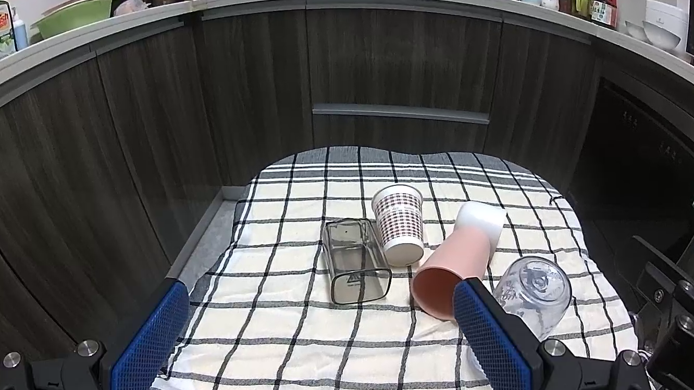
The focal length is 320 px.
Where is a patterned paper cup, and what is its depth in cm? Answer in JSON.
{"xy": [398, 204], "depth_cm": 40.6}
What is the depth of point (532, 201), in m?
0.487
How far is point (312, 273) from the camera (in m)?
0.394
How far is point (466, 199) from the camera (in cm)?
50.6
